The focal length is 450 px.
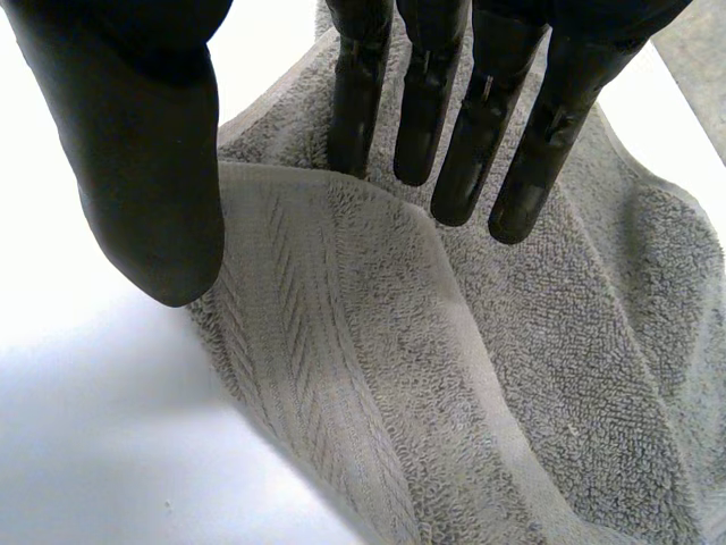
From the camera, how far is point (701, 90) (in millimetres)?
648

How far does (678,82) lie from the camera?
671 mm

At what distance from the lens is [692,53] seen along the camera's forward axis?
2.177ft

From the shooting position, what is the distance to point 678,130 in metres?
0.583

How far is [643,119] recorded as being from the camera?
53.4 cm

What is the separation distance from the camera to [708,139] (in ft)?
2.062

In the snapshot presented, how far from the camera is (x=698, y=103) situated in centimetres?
64.7
